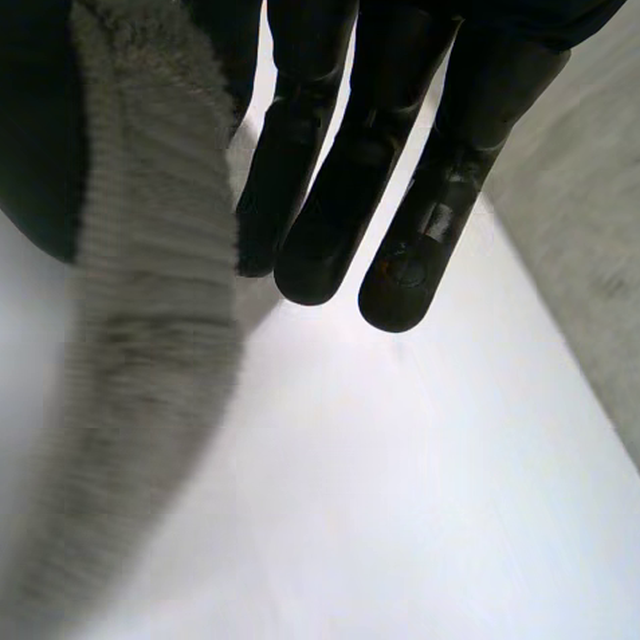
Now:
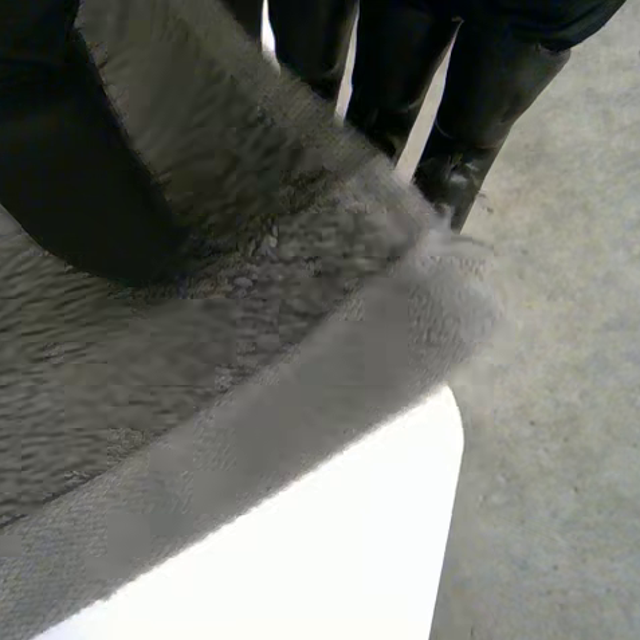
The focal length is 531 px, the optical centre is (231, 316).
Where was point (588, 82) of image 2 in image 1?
out of view
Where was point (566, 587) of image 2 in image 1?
out of view
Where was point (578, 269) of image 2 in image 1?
out of view
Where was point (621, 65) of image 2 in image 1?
out of view
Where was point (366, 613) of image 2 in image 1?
out of view
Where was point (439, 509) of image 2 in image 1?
out of view
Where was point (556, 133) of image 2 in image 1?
out of view
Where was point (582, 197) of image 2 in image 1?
out of view
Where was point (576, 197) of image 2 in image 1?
out of view
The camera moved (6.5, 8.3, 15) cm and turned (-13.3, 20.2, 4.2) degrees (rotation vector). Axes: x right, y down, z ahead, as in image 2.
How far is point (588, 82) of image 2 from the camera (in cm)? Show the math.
Same point in image 1: out of view, so can't triangulate
Estimated depth ≈ 45.8 cm
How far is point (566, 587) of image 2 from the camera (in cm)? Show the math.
Same point in image 1: out of view, so can't triangulate
Estimated depth ≈ 61.9 cm
